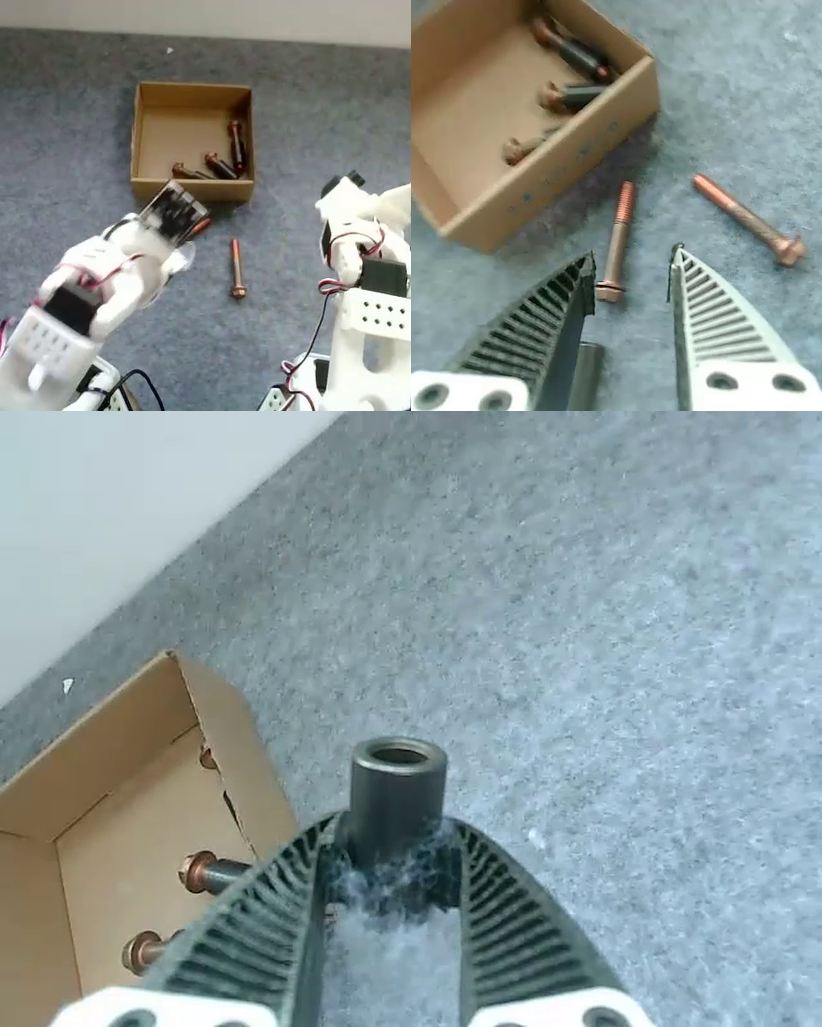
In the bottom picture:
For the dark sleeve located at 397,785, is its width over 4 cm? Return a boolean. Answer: False
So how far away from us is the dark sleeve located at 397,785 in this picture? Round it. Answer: As far as I can tell, the dark sleeve located at 397,785 is 11 cm from the camera.
